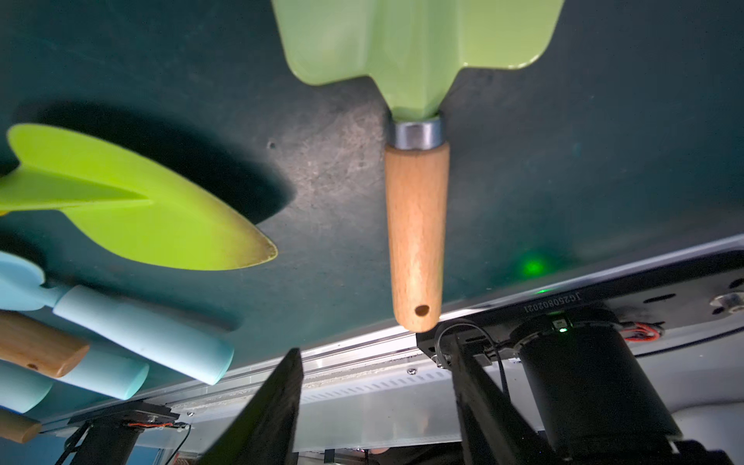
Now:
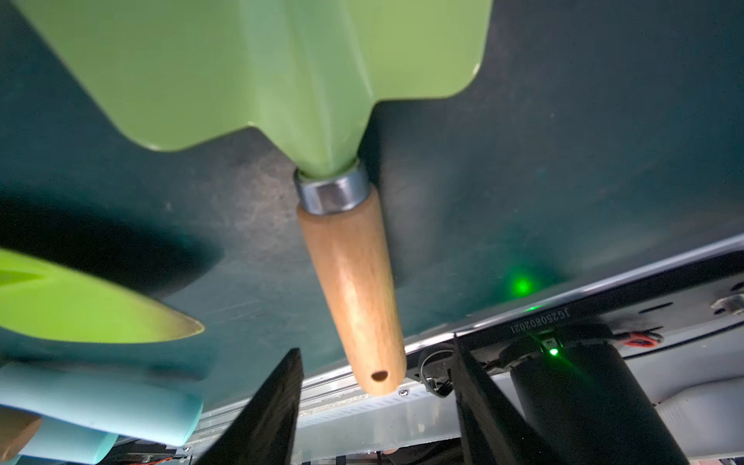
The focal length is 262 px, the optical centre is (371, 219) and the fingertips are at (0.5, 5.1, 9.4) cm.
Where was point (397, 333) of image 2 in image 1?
[441, 274]
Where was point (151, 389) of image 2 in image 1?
[192, 331]
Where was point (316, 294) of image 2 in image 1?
[362, 246]
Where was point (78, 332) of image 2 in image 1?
[161, 253]
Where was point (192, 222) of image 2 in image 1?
[282, 161]
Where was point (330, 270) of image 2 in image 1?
[405, 199]
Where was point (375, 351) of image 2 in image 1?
[424, 283]
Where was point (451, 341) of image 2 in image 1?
[468, 317]
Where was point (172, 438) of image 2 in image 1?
[207, 377]
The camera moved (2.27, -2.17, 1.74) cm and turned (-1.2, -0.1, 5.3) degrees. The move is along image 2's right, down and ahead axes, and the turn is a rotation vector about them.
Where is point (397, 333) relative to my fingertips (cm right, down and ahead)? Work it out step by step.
In image 1: (441, 274)
Lens distortion: small
Without the rotation = (441, 274) rotated by (1.2, 0.1, -5.3) degrees = (446, 262)
Shift in y = 262 - 333 = -71 px
Pixels from centre = 262 - 219 = 43 px
Depth = (focal length · move down - pixels from centre · move ahead) / shift = (262 · (-2.17) - 43 · 1.74) / (-71) = (-568.54 - 74.82) / (-71) = -643.36 / (-71) = 9.1 cm
Right of the camera ≈ 0.9 cm
Down from the camera ≈ 3.7 cm
Offset = (right, down, depth) - fingertips = (0.9, 3.7, 9.1) - (0.5, 5.1, 9.4) = (0.4, -1.4, -0.3) cm
Would the fingertips close on that exact spot? maybe
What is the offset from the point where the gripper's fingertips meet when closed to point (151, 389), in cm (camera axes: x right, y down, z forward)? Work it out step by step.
In image 1: (192, 331)
Lens distortion: small
Without the rotation = (192, 331) rotated by (1.2, 0.1, -5.3) degrees = (205, 340)
Shift in x = 205 - 151 = 54 px
Pixels from centre = 205 - 371 = -166 px
Depth = (focal length · move right - pixels from centre · move ahead) / shift = (262 · 2.27 - (-166) · 1.74) / 54 = (594.74 - (-288.84)) / 54 = 883.58 / 54 = 16.4 cm
Right of the camera ≈ -13.8 cm
Down from the camera ≈ 10.0 cm
Offset = (right, down, depth) - fingertips = (-13.8, 10.0, 16.4) - (0.5, 5.1, 9.4) = (-14.3, 4.9, 7.0) cm
Would the fingertips close on that exact spot? no
